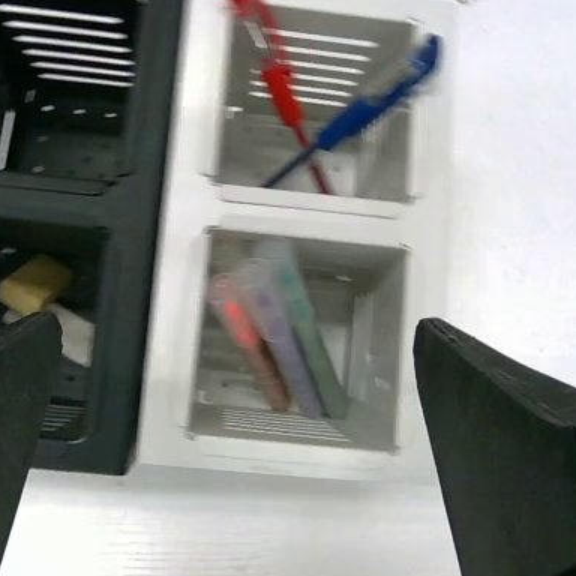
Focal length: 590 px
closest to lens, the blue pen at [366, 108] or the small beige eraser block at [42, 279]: the blue pen
